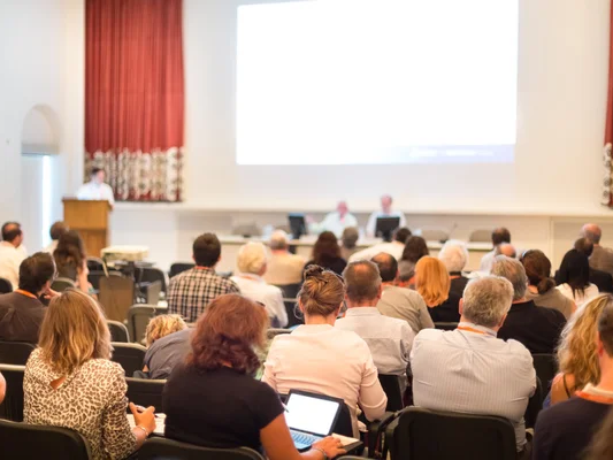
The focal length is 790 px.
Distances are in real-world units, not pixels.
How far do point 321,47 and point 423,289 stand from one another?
21.7 ft

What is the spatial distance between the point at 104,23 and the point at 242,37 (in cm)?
226

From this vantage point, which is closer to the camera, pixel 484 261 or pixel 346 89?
pixel 484 261

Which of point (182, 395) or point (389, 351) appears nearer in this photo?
point (182, 395)

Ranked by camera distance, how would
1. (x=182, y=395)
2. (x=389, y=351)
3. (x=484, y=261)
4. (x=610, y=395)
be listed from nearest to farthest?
(x=610, y=395) < (x=182, y=395) < (x=389, y=351) < (x=484, y=261)

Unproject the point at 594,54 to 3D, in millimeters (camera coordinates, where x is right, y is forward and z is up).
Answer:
(3631, 9979, 2215)

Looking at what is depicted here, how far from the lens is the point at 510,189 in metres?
10.4

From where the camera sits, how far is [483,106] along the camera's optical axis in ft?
33.6

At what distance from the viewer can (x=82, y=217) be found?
1079cm

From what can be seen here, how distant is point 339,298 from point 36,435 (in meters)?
1.28

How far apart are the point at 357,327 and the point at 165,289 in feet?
17.3

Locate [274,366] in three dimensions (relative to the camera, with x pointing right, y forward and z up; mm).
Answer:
(-130, 3214, -553)

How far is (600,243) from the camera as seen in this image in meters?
10.2

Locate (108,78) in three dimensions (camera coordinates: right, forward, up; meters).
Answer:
(-3.00, 12.03, 2.29)

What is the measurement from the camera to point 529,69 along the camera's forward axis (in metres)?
10.2

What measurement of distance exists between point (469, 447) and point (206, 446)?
3.25 ft

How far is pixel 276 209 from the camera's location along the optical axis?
11.3 m

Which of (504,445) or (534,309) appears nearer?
(504,445)

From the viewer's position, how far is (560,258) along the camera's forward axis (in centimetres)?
1033

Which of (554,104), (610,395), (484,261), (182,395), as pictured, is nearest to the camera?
(610,395)

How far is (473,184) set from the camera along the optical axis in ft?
34.8

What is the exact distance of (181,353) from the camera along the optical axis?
353 centimetres

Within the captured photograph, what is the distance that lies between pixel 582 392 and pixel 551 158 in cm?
857
